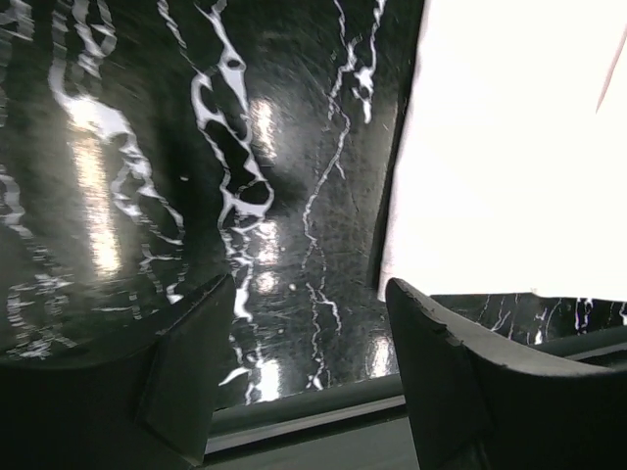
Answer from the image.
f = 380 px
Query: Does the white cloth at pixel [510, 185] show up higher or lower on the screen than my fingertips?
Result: higher
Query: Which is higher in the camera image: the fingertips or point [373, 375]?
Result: the fingertips
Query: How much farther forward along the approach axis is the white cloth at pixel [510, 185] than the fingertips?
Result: 98 mm
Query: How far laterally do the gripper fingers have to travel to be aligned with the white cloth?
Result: right 124 mm
